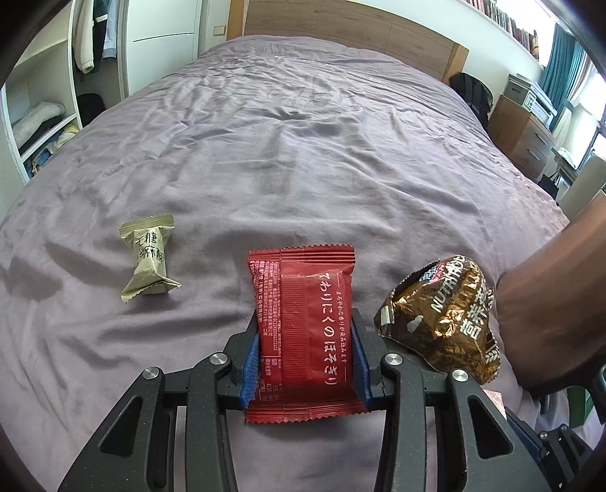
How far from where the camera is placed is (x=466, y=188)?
0.252 m

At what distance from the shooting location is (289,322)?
0.097m

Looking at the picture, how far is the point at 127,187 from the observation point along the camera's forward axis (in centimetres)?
16.5

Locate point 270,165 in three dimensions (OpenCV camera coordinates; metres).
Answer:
(-0.031, -0.082, 0.198)

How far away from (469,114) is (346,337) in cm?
135.1

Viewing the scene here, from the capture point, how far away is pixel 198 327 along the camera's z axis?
0.110m

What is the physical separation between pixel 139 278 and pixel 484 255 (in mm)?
278

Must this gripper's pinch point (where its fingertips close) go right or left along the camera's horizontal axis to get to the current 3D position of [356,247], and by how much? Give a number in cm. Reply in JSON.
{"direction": "right", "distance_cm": 3.4}

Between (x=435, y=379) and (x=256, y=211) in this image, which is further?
(x=256, y=211)

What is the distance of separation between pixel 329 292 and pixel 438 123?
645mm

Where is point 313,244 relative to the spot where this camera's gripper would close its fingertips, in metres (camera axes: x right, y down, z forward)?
(0.006, -0.042, 0.012)

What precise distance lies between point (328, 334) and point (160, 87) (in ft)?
2.336

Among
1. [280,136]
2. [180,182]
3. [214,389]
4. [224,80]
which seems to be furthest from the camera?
[224,80]

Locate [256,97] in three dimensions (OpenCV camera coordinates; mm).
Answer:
(-80, -269, 324)

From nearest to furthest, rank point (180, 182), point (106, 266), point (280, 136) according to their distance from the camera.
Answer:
point (106, 266) → point (180, 182) → point (280, 136)

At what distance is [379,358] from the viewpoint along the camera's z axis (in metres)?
0.076

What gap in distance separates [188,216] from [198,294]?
61 millimetres

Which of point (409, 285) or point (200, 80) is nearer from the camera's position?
point (409, 285)

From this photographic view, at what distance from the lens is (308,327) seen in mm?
96

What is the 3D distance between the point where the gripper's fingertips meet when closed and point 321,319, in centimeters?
3.4

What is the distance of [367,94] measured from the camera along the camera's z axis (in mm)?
454

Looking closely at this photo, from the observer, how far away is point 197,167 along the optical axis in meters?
0.191

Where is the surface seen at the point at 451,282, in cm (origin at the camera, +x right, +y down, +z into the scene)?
(8.5, 1.5, 11.5)

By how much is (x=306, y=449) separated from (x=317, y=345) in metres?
0.056

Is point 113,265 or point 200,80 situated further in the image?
point 200,80

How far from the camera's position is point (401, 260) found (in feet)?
0.491

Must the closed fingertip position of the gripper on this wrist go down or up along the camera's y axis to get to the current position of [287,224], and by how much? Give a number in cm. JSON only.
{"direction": "up", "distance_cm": 5.5}
